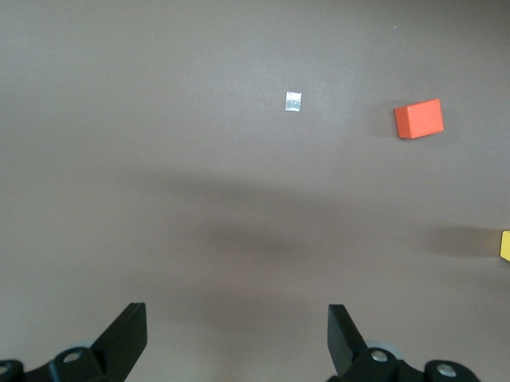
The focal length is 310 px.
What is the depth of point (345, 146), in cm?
52.2
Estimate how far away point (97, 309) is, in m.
0.607
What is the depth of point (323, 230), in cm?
55.5
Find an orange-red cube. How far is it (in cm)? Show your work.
Location: (418, 119)
Endpoints: (415, 104), (423, 135)
Size in pixels = sqrt((423 - 415)**2 + (135 - 104)**2) = 32 px
True size ~ 4.9 cm
Distance = focal length * true size / size in pixels = 310 * 4.9 / 32 = 47.5 cm
